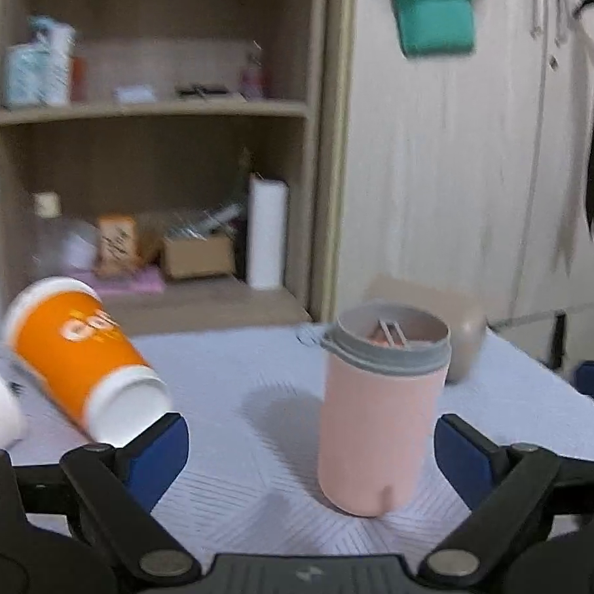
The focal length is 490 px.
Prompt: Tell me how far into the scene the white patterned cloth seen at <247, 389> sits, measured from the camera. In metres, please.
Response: Its depth is about 0.388 metres.

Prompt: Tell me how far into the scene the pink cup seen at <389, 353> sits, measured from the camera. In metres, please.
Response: Its depth is about 0.219 metres.

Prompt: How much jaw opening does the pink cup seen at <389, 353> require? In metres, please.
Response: Around 0.058 metres across.

